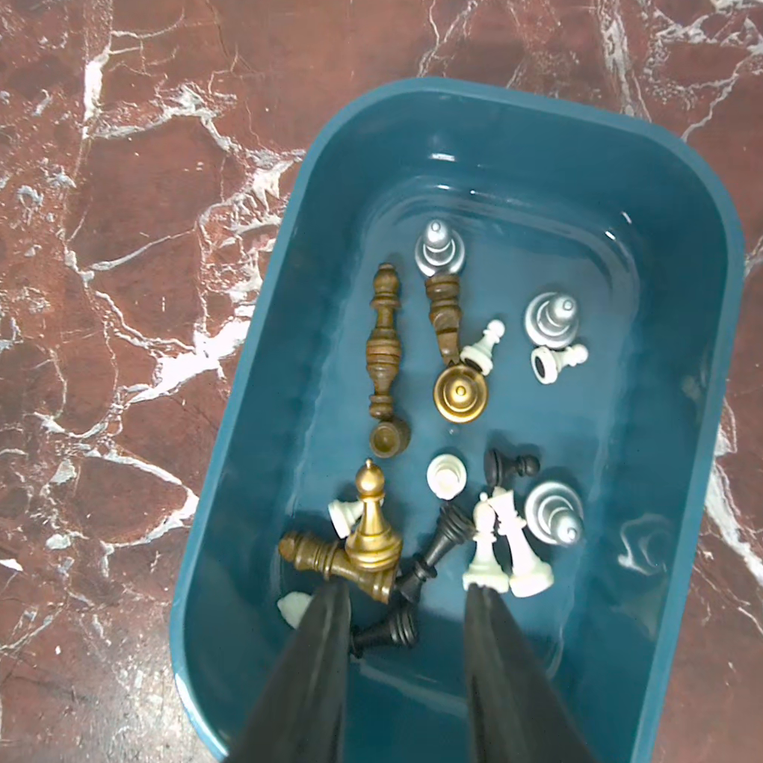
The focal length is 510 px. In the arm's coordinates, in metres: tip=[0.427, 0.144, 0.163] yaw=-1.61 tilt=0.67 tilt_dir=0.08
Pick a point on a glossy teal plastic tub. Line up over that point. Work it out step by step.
Glossy teal plastic tub: pixel (582, 203)
Where the gripper would land: (432, 508)
Error right in the picture ≈ 0.072 m
Error up in the picture ≈ 0.133 m
Picture right, in the arm's axes = (cos(yaw), sin(yaw)) = (cos(-1.61), sin(-1.61)) = (-0.039, -0.999)
Picture up, in the arm's axes = (-sin(yaw), cos(yaw)) = (0.999, -0.039)
Move = error right × picture right + error up × picture up = 0.072 × (-0.039, -0.999) + 0.133 × (0.999, -0.039) = (0.130, -0.077) m
Goal = tip + move = (0.427, 0.144) + (0.130, -0.077) = (0.557, 0.067) m
Distance to move = √(0.130² + (-0.077)²) = 0.151 m
Lined up to begin with (within 0.02 m)? 0.151 ≥ 0.02, so no
